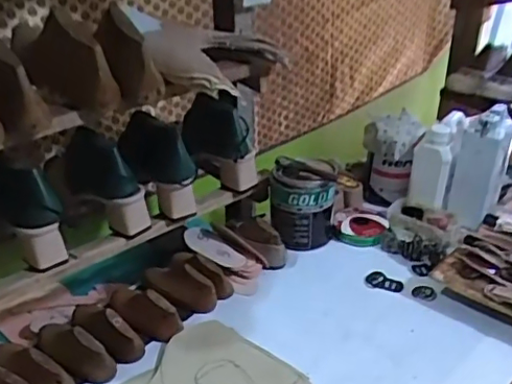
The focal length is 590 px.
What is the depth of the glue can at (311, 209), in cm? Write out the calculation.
Endpoints: (306, 160), (306, 250)
Actual span ≈ 15.4 cm
Span in pixels = 250 − 160 = 90 px
Depth = focal length × actual span / span in pixels = 590 × 15.4 / 90 = 101.0 cm
